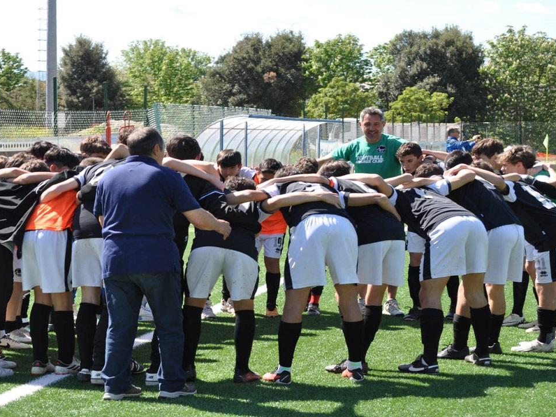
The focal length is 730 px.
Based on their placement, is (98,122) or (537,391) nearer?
(537,391)

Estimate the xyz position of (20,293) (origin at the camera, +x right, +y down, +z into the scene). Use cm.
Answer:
(-220, 73, 624)

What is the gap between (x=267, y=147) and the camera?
25.1m

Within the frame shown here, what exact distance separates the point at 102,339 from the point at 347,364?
1.77 meters

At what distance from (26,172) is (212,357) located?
6.84 feet

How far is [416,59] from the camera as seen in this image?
60.3m

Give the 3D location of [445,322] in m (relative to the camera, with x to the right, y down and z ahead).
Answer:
(1.70, 1.16, 7.45)

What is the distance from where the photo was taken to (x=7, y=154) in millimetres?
12589

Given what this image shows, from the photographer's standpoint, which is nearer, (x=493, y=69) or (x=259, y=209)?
(x=259, y=209)

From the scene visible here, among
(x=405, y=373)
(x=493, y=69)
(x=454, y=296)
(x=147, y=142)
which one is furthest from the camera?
(x=493, y=69)

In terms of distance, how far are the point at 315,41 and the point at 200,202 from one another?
192 feet

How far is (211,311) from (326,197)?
2.93 metres

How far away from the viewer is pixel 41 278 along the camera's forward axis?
5.21 m

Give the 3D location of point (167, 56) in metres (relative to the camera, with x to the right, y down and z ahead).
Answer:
(-10.63, -14.57, 70.15)

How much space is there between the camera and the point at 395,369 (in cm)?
567

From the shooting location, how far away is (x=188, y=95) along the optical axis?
6792cm

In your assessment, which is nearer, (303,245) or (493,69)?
(303,245)

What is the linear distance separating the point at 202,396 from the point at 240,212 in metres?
1.28

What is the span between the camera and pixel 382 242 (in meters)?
5.51

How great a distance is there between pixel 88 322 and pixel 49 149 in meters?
1.70

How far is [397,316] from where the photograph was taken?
25.1 ft

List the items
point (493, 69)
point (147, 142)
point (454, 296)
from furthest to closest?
point (493, 69)
point (454, 296)
point (147, 142)

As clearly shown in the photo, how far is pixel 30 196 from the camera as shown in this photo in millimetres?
5342
